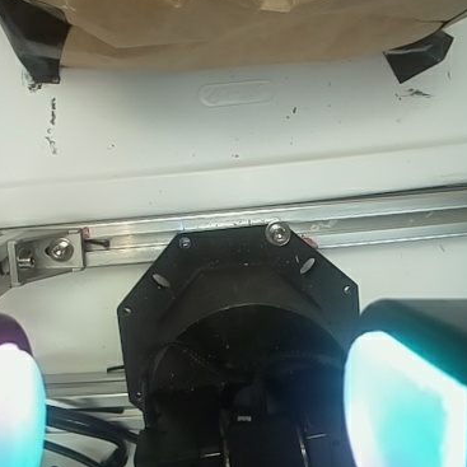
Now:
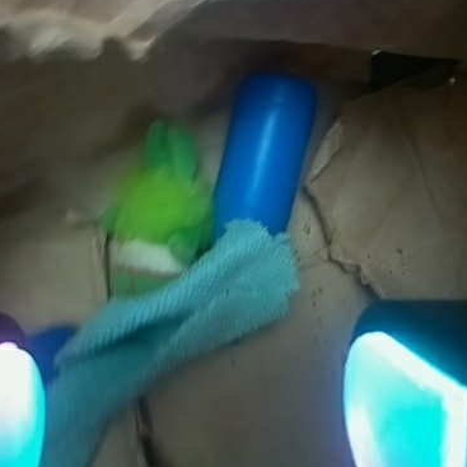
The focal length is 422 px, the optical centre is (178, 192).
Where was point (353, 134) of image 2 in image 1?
out of view
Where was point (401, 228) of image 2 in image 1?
out of view
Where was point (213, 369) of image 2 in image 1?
out of view
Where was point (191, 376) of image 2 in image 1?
out of view
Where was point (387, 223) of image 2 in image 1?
out of view
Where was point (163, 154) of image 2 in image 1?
out of view
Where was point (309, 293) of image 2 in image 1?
out of view
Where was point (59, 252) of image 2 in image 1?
out of view
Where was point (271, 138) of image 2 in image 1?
out of view
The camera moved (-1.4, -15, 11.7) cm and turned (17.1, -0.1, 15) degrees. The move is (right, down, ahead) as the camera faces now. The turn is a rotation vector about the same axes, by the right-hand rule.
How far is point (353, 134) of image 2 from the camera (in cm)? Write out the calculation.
Same point in image 1: out of view, so can't triangulate
Estimated depth ≈ 19.5 cm
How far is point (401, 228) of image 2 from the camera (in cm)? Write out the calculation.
Same point in image 1: out of view, so can't triangulate
Estimated depth ≈ 19.4 cm
